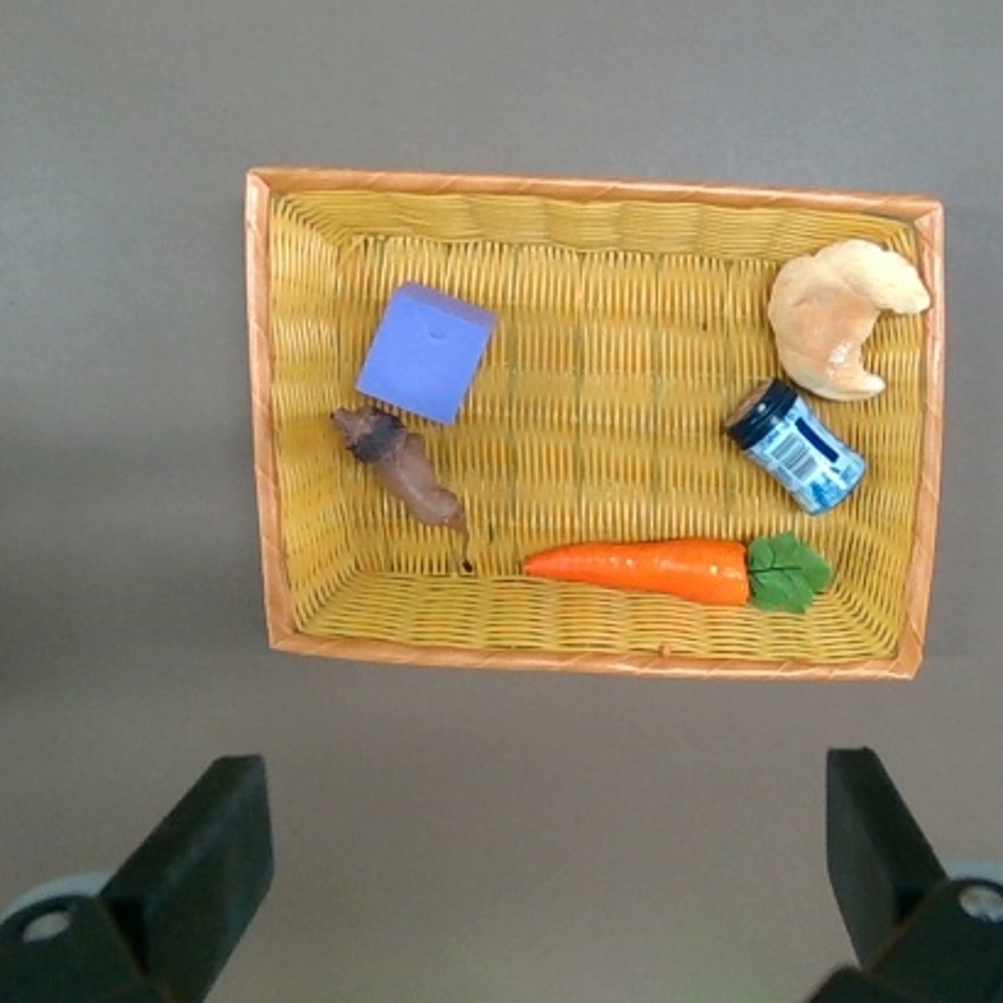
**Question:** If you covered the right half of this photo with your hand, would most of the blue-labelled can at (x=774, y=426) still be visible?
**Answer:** no

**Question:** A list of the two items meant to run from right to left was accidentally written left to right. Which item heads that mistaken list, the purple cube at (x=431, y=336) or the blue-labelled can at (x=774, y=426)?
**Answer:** the purple cube

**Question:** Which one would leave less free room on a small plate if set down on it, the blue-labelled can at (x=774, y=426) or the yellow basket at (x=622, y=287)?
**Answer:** the yellow basket

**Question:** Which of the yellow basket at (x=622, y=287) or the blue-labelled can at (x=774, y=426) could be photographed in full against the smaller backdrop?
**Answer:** the blue-labelled can

